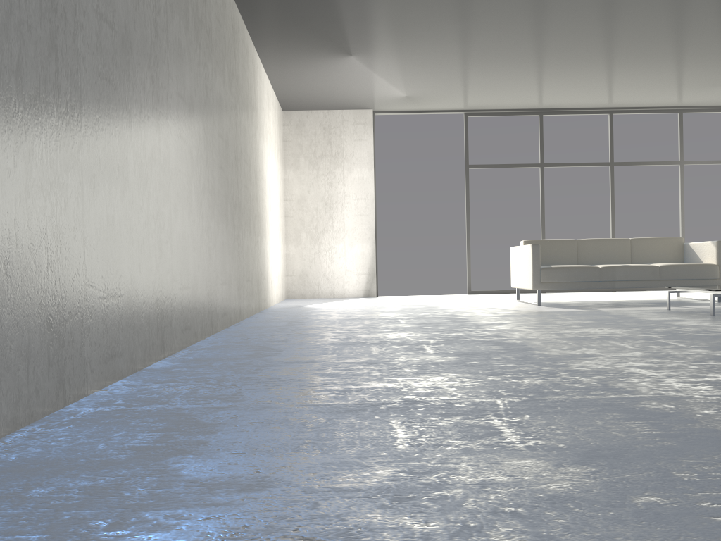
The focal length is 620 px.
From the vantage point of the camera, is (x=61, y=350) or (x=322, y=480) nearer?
(x=322, y=480)

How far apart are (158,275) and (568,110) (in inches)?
282

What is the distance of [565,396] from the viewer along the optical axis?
6.16ft

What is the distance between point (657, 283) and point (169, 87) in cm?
489

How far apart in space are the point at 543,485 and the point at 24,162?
150 centimetres

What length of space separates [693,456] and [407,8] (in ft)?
15.0

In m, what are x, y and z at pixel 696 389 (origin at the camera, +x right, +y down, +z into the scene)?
(1.05, 0.37, 1.94)

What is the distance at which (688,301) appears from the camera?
6224 mm

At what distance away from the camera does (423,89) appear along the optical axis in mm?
7432

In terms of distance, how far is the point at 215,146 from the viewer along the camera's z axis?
4053 millimetres

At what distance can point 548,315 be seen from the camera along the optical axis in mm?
4863

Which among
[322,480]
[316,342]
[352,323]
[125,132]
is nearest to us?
[322,480]

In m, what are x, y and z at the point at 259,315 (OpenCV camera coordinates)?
(-0.87, 0.39, 5.39)

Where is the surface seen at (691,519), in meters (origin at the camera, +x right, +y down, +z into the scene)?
(0.51, 0.39, 0.97)

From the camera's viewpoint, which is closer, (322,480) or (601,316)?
(322,480)

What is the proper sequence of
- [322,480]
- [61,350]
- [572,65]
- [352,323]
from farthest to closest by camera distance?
[572,65] → [352,323] → [61,350] → [322,480]

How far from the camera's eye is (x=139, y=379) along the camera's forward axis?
2333 millimetres

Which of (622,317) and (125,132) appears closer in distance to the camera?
(125,132)

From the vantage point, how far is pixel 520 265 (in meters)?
6.36

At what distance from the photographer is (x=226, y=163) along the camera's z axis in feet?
14.5

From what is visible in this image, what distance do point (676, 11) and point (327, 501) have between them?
18.4 ft

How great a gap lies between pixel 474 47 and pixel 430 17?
0.91 metres

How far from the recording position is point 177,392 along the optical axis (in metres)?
2.07
